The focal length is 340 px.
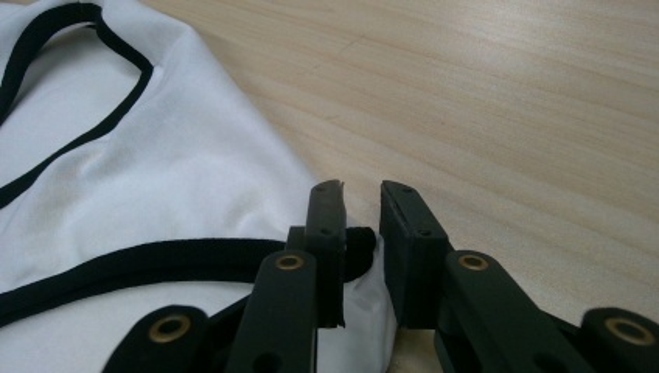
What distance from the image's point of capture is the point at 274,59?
0.540 ft

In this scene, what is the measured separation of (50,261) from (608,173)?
194 mm

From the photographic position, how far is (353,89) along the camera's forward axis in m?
0.148

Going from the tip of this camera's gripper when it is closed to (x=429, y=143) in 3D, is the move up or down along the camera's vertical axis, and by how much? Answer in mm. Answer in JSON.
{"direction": "up", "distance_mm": 23}

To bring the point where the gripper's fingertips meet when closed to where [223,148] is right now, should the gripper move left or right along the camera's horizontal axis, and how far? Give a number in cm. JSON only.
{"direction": "left", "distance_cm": 4.9}

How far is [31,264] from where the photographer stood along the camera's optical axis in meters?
0.117

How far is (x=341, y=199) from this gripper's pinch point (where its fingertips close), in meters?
0.025

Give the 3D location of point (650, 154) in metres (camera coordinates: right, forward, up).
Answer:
(0.109, 0.113, 0.011)

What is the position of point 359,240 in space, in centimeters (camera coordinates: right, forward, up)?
(0.9, 9.3, -1.5)

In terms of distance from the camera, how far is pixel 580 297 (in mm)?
99

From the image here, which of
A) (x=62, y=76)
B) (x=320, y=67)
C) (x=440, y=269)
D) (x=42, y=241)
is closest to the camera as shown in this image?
(x=440, y=269)

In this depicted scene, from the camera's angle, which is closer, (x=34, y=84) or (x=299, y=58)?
(x=299, y=58)

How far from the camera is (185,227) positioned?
109 mm

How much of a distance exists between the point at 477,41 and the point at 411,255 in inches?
4.69

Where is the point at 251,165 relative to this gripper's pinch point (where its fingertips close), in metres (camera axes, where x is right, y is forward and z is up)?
(-0.036, 0.005, 0.014)

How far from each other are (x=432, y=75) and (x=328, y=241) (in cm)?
10.3

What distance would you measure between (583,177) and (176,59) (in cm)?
17.4

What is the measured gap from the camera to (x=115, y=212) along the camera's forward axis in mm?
122

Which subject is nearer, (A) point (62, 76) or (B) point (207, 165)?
(B) point (207, 165)

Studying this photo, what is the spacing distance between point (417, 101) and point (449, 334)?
0.319 feet

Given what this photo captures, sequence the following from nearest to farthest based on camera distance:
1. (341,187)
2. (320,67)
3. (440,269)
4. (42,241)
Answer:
(440,269) < (341,187) < (42,241) < (320,67)

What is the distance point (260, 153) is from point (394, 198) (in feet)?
0.170

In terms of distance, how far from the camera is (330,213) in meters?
0.081

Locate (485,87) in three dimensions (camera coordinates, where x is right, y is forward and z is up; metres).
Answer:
(0.063, 0.136, 0.040)

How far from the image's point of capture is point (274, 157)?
0.113m

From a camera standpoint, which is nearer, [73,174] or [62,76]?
[73,174]

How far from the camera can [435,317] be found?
74 millimetres
